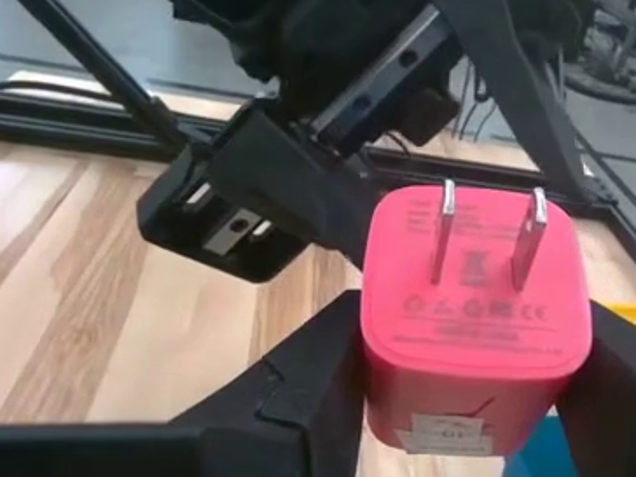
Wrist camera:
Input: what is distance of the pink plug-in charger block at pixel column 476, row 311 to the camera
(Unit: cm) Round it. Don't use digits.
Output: Eight centimetres
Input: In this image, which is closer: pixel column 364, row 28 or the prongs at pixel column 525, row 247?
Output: The prongs at pixel column 525, row 247
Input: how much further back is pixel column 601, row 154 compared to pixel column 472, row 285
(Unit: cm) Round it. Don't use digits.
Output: Three hundred five centimetres
